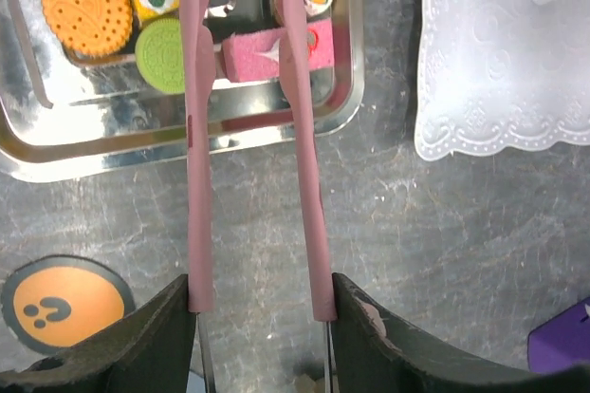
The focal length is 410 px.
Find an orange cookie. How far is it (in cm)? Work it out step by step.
Location: (88, 23)
Opposite edges: (51, 28), (131, 28)
Apparent size = 131 − 51 = 80 px
Physical size ≈ 4.4 cm
Distance from the camera = focal length × physical size / apparent size = 410 × 4.4 / 80 = 22.6 cm
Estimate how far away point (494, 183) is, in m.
0.370
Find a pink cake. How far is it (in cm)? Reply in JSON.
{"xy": [248, 49], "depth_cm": 24.3}
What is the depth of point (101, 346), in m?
0.083
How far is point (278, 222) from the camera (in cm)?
32.4
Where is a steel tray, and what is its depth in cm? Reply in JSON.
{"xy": [66, 119], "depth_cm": 26.0}
